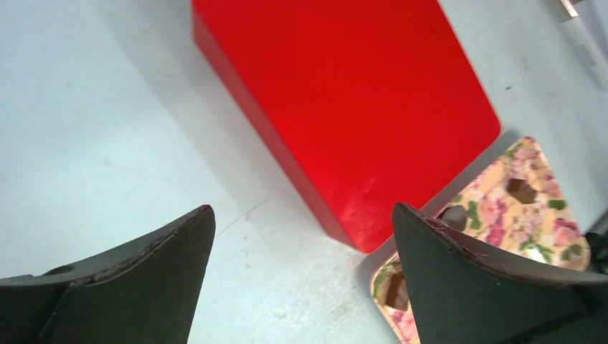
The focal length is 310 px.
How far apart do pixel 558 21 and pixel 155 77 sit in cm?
53.4

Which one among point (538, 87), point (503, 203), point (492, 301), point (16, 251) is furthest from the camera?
point (538, 87)

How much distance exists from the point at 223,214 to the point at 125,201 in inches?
3.21

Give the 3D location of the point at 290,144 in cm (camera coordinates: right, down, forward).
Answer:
(-1.2, -2.2, 23.8)

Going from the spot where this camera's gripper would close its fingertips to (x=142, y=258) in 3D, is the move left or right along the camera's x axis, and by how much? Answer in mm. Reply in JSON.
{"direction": "left", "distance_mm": 42}

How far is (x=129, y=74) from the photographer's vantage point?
26.1 cm

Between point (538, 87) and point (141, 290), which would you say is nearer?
point (141, 290)

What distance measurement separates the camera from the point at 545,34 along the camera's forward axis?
42.5cm

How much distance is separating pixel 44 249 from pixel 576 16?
2.138 feet

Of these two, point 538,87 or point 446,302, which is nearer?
point 446,302

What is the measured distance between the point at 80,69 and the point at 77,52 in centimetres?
1.4

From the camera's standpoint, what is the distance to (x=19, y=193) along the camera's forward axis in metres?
0.236

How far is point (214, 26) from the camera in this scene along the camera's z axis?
21.8 cm

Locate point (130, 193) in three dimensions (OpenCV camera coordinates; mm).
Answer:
(-150, 17, 260)

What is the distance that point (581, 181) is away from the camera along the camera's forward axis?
17.67 inches

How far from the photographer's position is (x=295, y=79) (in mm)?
239

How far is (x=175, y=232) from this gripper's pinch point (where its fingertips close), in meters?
0.061

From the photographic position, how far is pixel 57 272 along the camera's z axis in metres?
0.075

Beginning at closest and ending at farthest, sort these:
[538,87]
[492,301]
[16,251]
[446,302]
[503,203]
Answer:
[492,301]
[446,302]
[16,251]
[503,203]
[538,87]

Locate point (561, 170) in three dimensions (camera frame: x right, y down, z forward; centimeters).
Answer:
(36.3, -0.3, 43.4)

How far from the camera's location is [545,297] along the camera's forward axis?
54 mm

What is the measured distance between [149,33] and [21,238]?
7.62 inches

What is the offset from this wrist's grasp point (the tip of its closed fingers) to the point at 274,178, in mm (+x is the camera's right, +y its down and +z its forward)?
(-29, -12, 151)

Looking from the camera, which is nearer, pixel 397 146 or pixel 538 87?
pixel 397 146

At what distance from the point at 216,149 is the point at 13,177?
0.153m

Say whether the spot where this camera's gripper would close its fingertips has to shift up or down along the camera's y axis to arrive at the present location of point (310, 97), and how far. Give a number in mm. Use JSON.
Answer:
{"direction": "up", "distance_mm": 77}

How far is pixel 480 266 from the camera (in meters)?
0.075
